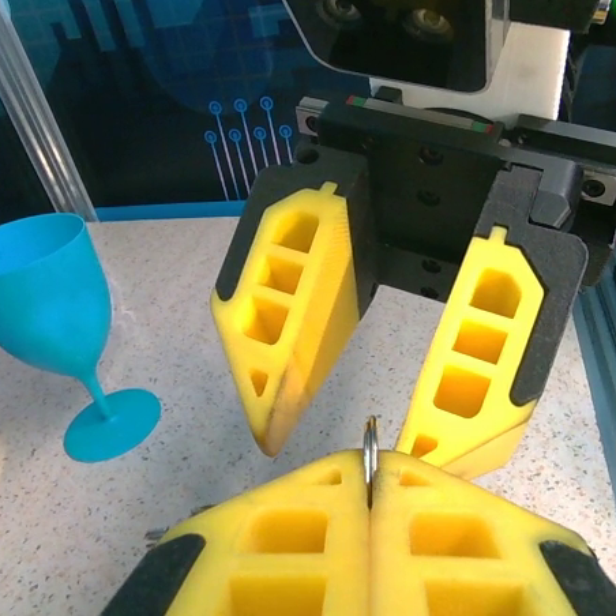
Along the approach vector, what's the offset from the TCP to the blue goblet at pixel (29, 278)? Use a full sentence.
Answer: The blue goblet at pixel (29, 278) lies ahead of the gripper tips, along the gripper axis, by 7.9 inches.
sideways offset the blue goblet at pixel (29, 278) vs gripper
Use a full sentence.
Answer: Relative to the jaws, the side-to-side position of the blue goblet at pixel (29, 278) is 7.8 inches left.
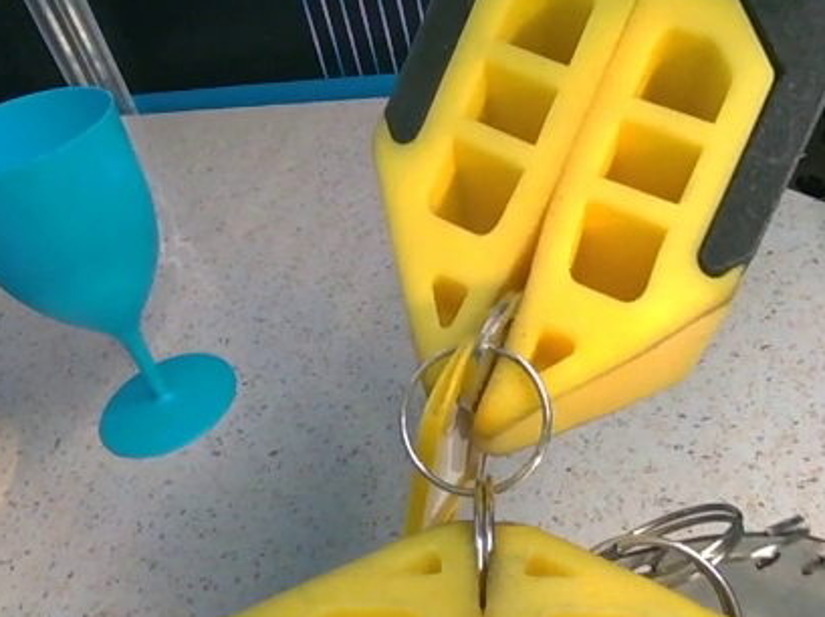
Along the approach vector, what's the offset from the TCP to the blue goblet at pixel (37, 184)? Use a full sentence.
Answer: The blue goblet at pixel (37, 184) lies ahead of the gripper tips, along the gripper axis, by 8.4 inches.
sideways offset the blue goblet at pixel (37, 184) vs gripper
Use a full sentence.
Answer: Relative to the jaws, the side-to-side position of the blue goblet at pixel (37, 184) is 6.8 inches left.
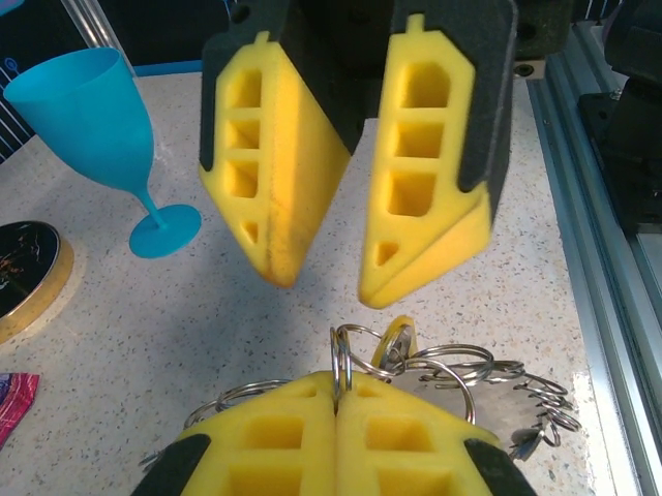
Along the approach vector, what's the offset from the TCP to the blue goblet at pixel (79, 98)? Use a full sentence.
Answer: The blue goblet at pixel (79, 98) lies ahead of the gripper tips, along the gripper axis, by 8.3 inches.
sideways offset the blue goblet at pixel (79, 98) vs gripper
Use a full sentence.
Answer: Relative to the jaws, the side-to-side position of the blue goblet at pixel (79, 98) is 6.8 inches left.
